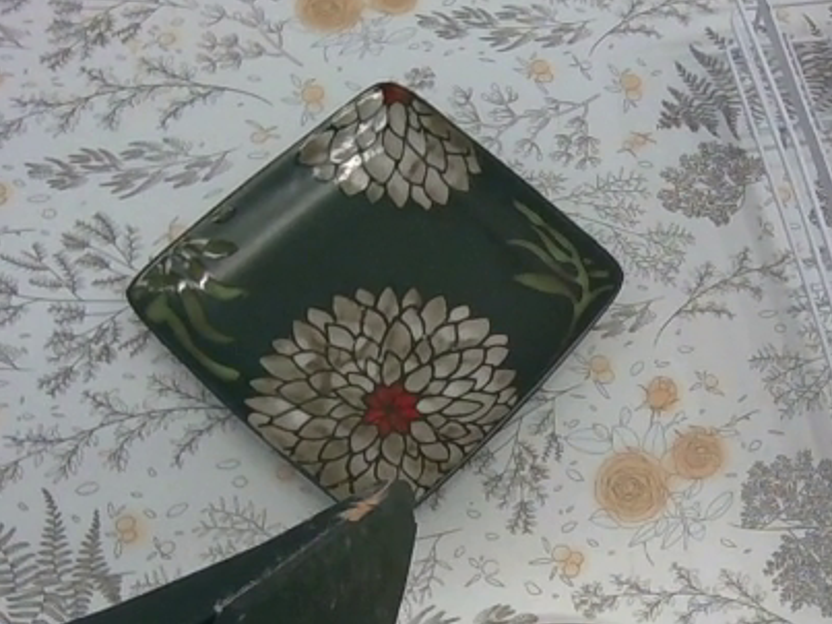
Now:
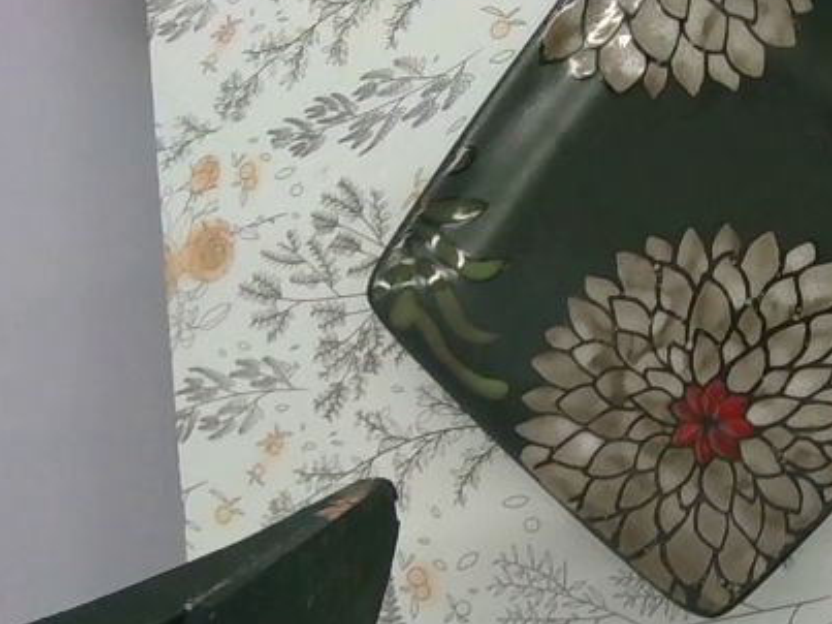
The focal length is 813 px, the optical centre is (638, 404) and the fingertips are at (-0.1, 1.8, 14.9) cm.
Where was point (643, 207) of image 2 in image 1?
[356, 269]
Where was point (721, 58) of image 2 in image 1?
[420, 189]
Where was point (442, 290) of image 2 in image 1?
[191, 300]
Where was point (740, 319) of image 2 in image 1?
[417, 346]
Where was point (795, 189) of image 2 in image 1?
[460, 272]
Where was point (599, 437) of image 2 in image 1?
[308, 413]
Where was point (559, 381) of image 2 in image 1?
[280, 375]
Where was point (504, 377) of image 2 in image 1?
[237, 367]
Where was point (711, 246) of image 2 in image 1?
[401, 300]
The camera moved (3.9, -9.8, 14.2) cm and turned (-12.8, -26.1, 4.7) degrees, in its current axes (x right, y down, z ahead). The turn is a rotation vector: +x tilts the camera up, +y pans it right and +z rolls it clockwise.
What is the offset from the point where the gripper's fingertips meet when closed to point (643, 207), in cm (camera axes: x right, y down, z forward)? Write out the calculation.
In image 1: (356, 269)
Lens distortion: small
With the camera's turn undone = (356, 269) rotated by (12.8, 26.1, -4.7) degrees = (716, 91)
Disparity in y = 91 - 207 = -116 px
Pixels from centre = 91 - 404 = -313 px
Depth = (focal length * move down - pixels from centre * move ahead) / disparity = (813 * (-9.8) - (-313) * 14.2) / (-116) = (-7967.4 - (-4444.6)) / (-116) = -3522.8 / (-116) = 30.4 cm
Right of the camera = (x - centre x) * depth / focal length = (643 - 638) * 30.4 / 813 = 0.2 cm
Down from the camera = (y - centre y) * depth / focal length = (207 - 404) * 30.4 / 813 = -7.4 cm
Offset = (right, down, depth) - fingertips = (0.2, -7.4, 30.4) - (-0.1, 1.8, 14.9) = (0.3, -9.2, 15.5) cm
Would the fingertips close on that exact spot? no
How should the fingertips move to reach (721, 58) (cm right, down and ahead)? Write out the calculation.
In image 1: (420, 189)
Lens distortion: small
With the camera's turn undone = (420, 189) rotated by (12.8, 26.1, -4.7) degrees = (770, -12)
Disparity in y = -12 - 58 = -70 px
Pixels from centre = -12 - 404 = -416 px
Depth = (focal length * move down - pixels from centre * move ahead) / disparity = (813 * (-9.8) - (-416) * 14.2) / (-70) = (-7967.4 - (-5907.2)) / (-70) = -2060.2 / (-70) = 29.4 cm
Right of the camera = (x - centre x) * depth / focal length = (721 - 638) * 29.4 / 813 = 3.0 cm
Down from the camera = (y - centre y) * depth / focal length = (58 - 404) * 29.4 / 813 = -12.5 cm
Offset = (right, down, depth) - fingertips = (3.0, -12.5, 29.4) - (-0.1, 1.8, 14.9) = (3.1, -14.3, 14.5) cm
Would the fingertips close on that exact spot? no
